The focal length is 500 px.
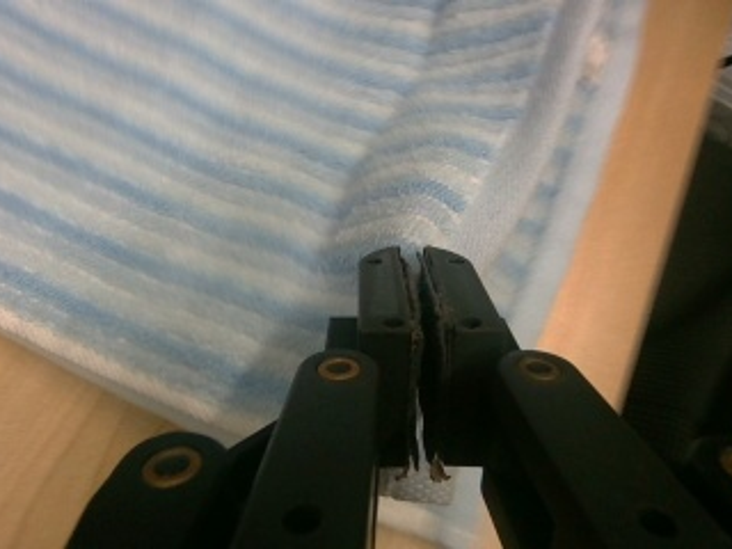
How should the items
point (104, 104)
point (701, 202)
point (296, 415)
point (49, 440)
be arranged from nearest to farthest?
point (296, 415) → point (49, 440) → point (104, 104) → point (701, 202)

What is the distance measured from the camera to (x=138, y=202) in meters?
0.16

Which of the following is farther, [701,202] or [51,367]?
[701,202]

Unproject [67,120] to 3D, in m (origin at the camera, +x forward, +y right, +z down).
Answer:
(0.161, -0.098, -0.050)

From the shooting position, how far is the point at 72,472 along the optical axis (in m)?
0.13

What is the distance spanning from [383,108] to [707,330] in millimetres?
155

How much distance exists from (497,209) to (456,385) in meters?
0.10

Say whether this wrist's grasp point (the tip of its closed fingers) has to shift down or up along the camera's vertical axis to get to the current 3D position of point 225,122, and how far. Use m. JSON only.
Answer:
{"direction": "up", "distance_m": 0.058}

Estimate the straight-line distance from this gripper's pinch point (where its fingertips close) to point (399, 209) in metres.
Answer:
0.04

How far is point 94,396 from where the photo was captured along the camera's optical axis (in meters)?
0.14

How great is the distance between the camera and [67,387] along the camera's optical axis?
0.456ft

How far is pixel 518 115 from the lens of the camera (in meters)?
0.17

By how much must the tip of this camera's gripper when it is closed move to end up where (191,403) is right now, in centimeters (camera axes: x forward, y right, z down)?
(1.8, -5.6, 2.7)

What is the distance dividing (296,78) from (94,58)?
68mm

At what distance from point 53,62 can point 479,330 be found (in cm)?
16.8

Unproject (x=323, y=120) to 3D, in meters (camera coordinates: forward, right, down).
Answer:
(0.164, -0.014, -0.051)

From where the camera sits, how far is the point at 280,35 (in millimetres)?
171

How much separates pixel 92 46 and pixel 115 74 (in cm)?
1.3

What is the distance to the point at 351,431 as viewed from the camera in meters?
0.06

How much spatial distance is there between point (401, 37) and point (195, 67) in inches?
2.87

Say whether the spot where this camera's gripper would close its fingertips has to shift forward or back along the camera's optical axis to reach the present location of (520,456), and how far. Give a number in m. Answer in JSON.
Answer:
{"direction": "back", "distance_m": 0.050}

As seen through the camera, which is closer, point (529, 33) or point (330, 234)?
point (330, 234)

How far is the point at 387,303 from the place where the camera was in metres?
0.09

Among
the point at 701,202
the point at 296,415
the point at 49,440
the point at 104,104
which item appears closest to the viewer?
the point at 296,415

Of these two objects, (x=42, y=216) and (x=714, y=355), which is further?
(x=714, y=355)

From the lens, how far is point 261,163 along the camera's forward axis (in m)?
0.16

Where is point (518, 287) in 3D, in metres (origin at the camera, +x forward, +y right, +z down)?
(0.164, 0.050, 0.004)
